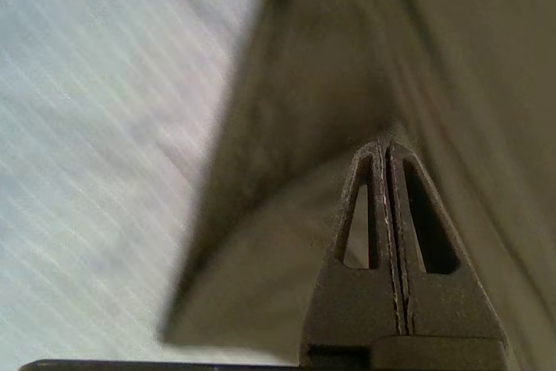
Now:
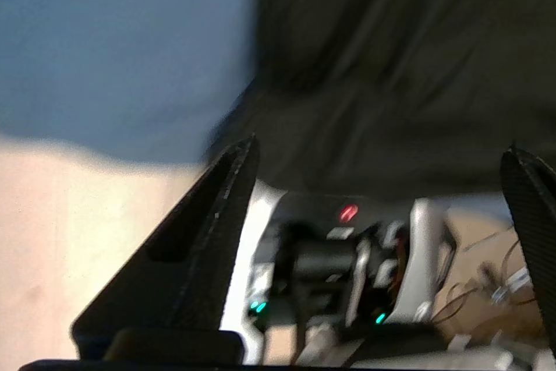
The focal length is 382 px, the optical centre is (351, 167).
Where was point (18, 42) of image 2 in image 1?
out of view
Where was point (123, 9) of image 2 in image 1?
out of view
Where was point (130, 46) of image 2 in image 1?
out of view
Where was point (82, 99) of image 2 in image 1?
out of view
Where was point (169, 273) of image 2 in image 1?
on the gripper
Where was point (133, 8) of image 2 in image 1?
out of view
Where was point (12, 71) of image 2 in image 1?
out of view
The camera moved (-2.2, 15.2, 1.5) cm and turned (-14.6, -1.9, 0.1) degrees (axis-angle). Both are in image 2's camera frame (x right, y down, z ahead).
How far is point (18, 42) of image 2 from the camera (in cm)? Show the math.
In image 1: out of view, so can't triangulate
Estimated depth ≈ 16.0 cm
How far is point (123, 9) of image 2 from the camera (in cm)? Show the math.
In image 1: out of view, so can't triangulate
Estimated depth ≈ 16.7 cm
